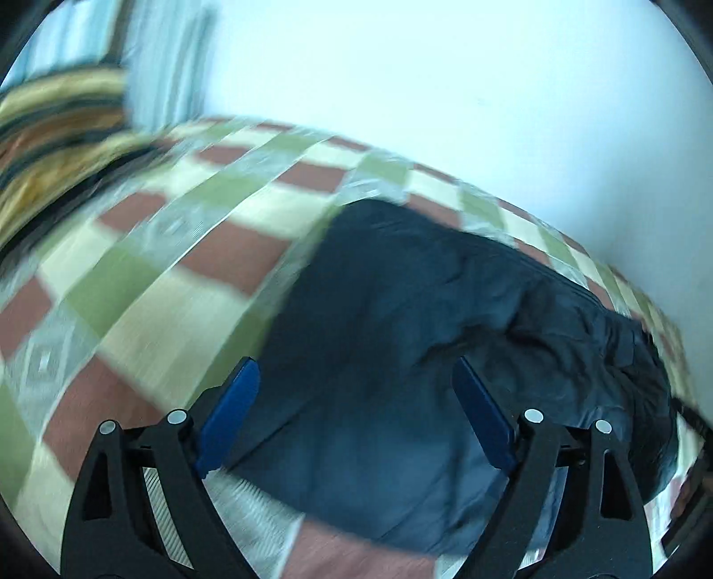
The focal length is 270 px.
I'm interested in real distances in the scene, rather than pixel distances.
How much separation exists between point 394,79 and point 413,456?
611mm

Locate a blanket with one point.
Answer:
[57, 133]

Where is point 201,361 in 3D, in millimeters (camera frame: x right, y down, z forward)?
(-106, 49, 165)

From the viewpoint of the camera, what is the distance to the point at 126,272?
0.633ft

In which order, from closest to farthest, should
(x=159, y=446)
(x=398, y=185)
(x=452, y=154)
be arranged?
(x=159, y=446) → (x=398, y=185) → (x=452, y=154)

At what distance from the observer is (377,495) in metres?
0.120

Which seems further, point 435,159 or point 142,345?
point 435,159

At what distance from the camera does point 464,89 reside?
1.316 feet

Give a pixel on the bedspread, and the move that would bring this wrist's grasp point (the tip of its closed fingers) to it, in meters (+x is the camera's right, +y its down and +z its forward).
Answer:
(186,249), offset (-0.165, -0.076, 0.102)

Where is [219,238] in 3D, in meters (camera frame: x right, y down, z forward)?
(-0.138, -0.055, 0.253)

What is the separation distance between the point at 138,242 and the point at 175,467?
275 millimetres

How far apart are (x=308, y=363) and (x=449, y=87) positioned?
565 millimetres

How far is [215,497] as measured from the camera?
106 mm

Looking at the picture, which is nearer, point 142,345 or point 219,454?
point 219,454

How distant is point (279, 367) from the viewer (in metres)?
0.162

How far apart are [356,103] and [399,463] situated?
61.5cm

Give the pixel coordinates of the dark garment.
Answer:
[423, 311]

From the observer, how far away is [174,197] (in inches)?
11.25

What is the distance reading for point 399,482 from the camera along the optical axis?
126 mm

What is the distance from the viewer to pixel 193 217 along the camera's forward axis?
0.875 feet
